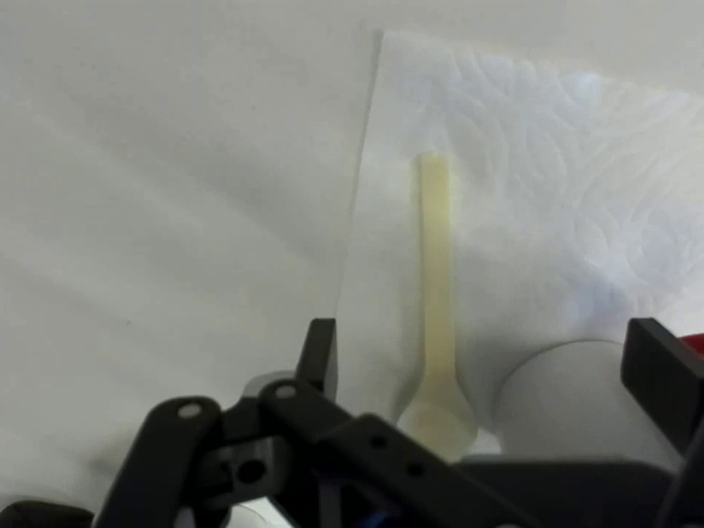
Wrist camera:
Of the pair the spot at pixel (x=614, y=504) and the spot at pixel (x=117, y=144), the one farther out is the spot at pixel (x=117, y=144).
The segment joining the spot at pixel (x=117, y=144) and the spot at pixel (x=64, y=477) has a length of 18.3 cm.
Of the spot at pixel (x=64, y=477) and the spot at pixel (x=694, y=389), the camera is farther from the spot at pixel (x=64, y=477).
